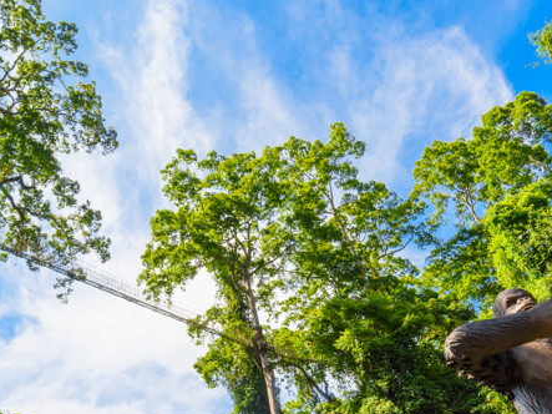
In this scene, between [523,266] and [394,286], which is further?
[394,286]

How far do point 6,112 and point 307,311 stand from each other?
925 cm

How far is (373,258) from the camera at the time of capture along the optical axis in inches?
561

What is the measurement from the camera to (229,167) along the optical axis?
14.7 meters

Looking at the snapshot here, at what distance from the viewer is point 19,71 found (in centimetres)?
1250

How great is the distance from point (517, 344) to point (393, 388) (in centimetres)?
662

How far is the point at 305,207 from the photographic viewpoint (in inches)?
527

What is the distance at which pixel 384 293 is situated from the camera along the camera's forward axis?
11.8 metres

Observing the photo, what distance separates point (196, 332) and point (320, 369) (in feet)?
11.2

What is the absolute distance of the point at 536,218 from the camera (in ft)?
24.6

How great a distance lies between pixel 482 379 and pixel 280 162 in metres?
12.1

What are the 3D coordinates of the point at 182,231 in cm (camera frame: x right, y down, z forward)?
(-269, 75, 1354)

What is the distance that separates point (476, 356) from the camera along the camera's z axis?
10.3 feet

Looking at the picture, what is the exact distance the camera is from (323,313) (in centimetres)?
1078

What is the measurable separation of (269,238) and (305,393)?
4.22 m

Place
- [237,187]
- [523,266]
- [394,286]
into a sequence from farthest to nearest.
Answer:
[237,187], [394,286], [523,266]

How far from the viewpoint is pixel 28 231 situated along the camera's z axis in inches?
477

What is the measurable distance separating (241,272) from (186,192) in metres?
3.05

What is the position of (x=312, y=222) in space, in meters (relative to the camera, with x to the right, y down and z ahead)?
(0.84, 0.51, 13.23)

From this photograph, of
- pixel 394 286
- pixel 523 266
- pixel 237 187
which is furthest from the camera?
pixel 237 187

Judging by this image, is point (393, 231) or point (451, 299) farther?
point (393, 231)

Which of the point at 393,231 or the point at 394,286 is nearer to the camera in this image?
the point at 394,286

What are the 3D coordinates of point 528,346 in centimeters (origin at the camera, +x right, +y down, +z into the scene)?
(160, 93, 333)
